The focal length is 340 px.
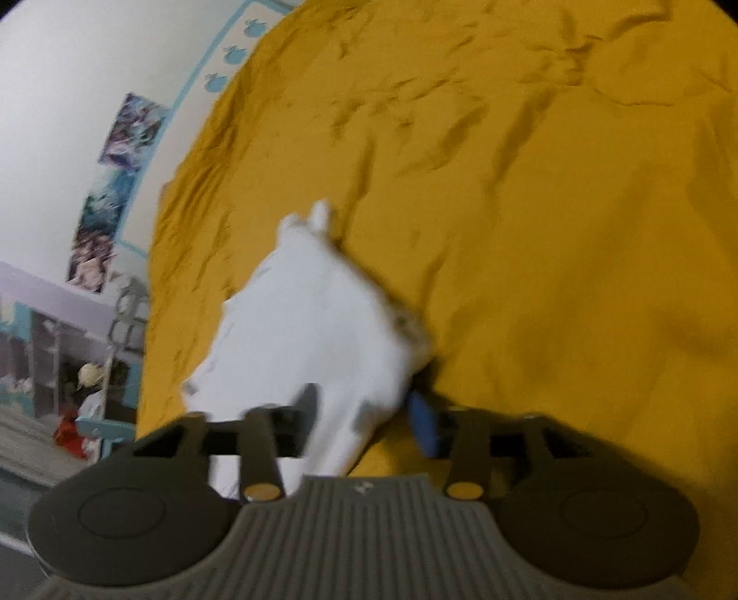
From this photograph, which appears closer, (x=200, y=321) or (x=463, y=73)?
(x=463, y=73)

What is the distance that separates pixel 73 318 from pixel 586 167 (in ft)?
8.091

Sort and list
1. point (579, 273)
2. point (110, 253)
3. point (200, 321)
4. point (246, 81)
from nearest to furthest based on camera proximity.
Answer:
point (579, 273) → point (200, 321) → point (246, 81) → point (110, 253)

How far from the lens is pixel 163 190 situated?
5.084 ft

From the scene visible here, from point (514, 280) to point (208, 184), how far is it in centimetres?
142.2

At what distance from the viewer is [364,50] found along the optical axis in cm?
47.7

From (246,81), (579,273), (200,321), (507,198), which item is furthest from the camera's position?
(246,81)

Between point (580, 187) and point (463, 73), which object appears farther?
point (463, 73)

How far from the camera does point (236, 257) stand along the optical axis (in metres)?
0.566

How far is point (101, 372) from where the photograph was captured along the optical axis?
165.2 cm

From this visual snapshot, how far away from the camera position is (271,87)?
1.108 metres

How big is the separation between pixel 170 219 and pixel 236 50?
35.86 inches

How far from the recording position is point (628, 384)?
87 mm

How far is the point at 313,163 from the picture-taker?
413 millimetres

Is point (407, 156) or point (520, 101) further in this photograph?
point (407, 156)

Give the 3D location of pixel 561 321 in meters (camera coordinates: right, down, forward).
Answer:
(0.072, 0.004, 0.116)

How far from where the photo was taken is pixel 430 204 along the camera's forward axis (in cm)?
20.9

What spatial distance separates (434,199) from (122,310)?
197.1cm

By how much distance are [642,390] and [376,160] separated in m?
0.270

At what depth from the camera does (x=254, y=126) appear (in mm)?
1135

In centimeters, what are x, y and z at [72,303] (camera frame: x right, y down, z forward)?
(-194.3, -5.3, 165.2)

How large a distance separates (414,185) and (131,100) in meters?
1.908

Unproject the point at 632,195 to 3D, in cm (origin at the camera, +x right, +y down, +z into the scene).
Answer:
(10.2, -4.5, 10.0)
